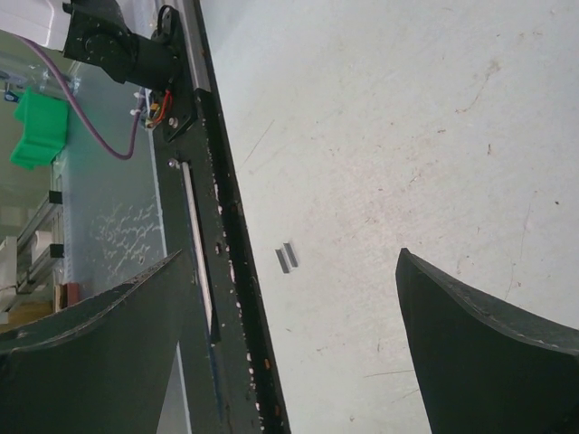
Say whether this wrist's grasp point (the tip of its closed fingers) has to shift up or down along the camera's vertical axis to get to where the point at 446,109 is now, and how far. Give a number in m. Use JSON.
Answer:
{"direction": "up", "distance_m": 0.095}

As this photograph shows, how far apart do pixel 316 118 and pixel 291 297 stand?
6.61 inches

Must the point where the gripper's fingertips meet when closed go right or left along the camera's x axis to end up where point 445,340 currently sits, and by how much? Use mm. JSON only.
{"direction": "right", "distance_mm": 39}

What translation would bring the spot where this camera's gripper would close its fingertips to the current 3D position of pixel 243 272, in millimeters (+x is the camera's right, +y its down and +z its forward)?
(-51, 44, 278)

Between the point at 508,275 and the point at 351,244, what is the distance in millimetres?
121

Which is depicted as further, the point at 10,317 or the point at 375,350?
the point at 10,317

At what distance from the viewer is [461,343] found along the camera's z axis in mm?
90

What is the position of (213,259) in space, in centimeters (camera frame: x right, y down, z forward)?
(-8.7, 4.9, 45.0)

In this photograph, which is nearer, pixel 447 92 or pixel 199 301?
pixel 447 92

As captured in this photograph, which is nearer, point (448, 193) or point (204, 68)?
point (448, 193)

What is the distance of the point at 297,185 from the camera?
373mm

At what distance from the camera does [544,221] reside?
0.754 feet

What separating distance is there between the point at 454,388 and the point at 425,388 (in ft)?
0.075

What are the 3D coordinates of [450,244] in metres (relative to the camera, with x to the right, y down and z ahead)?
(0.111, 0.019, 0.268)

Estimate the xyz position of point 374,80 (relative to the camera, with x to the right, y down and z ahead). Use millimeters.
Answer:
(72, -114, 324)

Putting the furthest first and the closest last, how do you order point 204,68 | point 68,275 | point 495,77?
point 68,275, point 204,68, point 495,77

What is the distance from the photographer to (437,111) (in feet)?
0.930

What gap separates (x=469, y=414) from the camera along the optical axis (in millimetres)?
87

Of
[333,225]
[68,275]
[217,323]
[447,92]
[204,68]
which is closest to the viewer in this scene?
[447,92]

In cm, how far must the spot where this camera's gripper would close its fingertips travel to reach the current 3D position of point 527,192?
17.4

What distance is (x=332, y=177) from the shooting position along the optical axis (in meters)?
0.345

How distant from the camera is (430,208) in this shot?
280 millimetres

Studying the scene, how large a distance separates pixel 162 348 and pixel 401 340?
212 millimetres

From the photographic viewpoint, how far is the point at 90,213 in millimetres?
717

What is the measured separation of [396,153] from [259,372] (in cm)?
24.8

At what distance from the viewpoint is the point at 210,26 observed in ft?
1.673

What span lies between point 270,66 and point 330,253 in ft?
0.714
